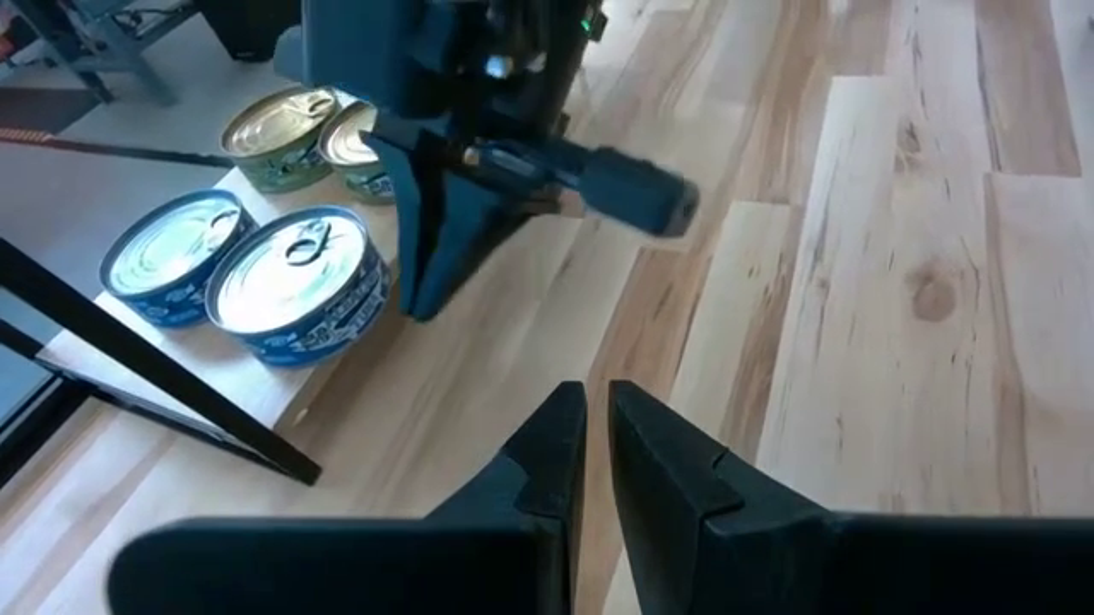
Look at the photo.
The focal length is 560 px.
If I'm looking through this camera, how far away is the blue-sided tin seen at (301, 281)?
Options: 537 mm | 271 mm
271 mm
What's the minimum gripper opening that fits around the blue-sided tin seen at (301, 281)?
Options: 144 mm | 77 mm | 268 mm
77 mm
How far apart, point to point, are the gold-lidded tin seen at (270, 135) and the blue-labelled tin seen at (164, 255)?
Options: 384 mm | 111 mm | 206 mm | 60 mm
111 mm
Which is further off, the blue-labelled tin seen at (164, 255) or the gold-lidded tin seen at (270, 135)?
Options: the blue-labelled tin | the gold-lidded tin
the gold-lidded tin
